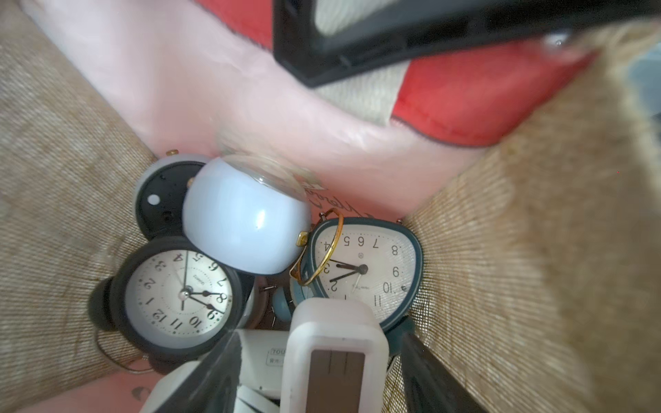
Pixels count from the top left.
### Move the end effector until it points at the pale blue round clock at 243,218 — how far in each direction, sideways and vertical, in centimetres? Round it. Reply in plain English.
Approximately 5 centimeters to the left and 2 centimeters up.

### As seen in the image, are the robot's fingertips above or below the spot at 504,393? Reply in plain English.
In the image, the robot's fingertips are above the spot at 504,393.

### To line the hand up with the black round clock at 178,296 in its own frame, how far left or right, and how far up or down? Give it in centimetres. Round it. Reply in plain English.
In the gripper's frame, pointing the fingers straight at the black round clock at 178,296 calls for a shift of 10 centimeters to the left and 4 centimeters down.

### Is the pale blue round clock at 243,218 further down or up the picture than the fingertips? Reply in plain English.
In the picture, the pale blue round clock at 243,218 appears further up.

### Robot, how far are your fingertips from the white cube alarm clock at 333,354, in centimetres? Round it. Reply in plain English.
I estimate 3 centimeters.

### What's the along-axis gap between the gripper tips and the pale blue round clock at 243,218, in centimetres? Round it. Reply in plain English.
Roughly 6 centimeters ahead of the tips.

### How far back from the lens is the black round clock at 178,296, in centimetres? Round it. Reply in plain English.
Looks like 16 centimeters.

